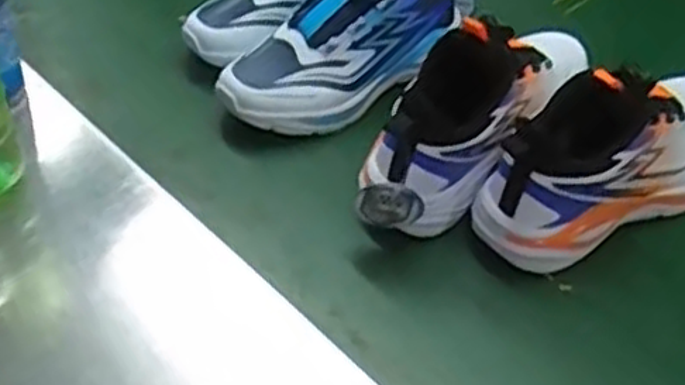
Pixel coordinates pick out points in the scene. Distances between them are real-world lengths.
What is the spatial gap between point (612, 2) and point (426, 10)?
251 mm

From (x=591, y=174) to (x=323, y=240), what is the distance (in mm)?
202

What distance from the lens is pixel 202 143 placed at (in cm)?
74.9

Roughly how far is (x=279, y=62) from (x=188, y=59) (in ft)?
0.393

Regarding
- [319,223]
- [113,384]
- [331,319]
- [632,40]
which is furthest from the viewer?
[632,40]

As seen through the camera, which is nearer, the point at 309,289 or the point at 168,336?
the point at 168,336

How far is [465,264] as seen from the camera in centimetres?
66.5

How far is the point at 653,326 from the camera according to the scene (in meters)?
0.624

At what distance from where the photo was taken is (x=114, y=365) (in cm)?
54.7

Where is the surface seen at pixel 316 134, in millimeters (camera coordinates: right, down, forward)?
(-22, -48, 749)

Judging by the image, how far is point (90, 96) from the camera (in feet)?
2.628

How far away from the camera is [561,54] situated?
771 mm

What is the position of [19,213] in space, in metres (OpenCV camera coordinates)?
(-0.246, 0.016, 0.676)

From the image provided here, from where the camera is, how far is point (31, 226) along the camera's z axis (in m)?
0.680

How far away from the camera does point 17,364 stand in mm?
562

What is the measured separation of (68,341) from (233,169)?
219mm

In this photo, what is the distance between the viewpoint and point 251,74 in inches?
28.91

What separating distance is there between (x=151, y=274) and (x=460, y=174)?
0.230 metres

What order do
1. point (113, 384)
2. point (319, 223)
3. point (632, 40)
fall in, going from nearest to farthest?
1. point (113, 384)
2. point (319, 223)
3. point (632, 40)

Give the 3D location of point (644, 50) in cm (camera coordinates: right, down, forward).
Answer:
(28.2, -13.3, 84.5)

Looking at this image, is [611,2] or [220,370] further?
[611,2]

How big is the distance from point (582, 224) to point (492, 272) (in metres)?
0.073

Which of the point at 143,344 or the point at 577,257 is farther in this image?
the point at 577,257
